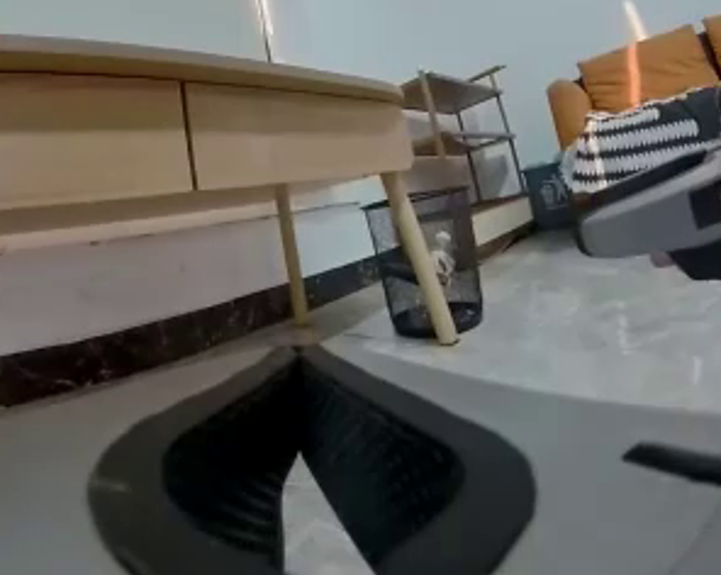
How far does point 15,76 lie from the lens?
17.7 centimetres

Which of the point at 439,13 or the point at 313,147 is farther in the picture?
the point at 439,13

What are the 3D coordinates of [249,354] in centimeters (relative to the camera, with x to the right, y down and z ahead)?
(-22.4, 14.6, 76.8)

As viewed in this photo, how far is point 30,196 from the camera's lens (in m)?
0.21

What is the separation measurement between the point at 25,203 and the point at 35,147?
0.05 m

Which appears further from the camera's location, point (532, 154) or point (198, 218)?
point (532, 154)

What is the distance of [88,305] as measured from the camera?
63.1cm

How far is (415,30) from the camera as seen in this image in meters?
1.71

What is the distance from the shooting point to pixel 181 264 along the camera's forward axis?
0.78 metres

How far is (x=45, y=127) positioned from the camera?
20.7 cm

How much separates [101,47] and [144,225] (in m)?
0.56

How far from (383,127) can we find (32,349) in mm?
762

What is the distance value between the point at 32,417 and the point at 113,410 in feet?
0.49

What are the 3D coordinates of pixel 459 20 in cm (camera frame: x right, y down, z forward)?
(60.1, -138.6, 163.6)

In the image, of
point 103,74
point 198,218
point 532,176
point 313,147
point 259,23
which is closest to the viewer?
point 103,74

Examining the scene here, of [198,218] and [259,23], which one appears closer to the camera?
[198,218]

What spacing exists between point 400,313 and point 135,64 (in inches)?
25.21

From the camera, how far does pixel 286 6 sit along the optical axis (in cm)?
104.0

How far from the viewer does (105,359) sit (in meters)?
0.67

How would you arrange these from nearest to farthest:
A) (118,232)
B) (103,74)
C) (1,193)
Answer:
(1,193) < (103,74) < (118,232)

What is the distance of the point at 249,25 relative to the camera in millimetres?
1105

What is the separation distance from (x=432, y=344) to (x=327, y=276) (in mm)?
512

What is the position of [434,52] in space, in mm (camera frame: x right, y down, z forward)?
(467, -1270, 1772)
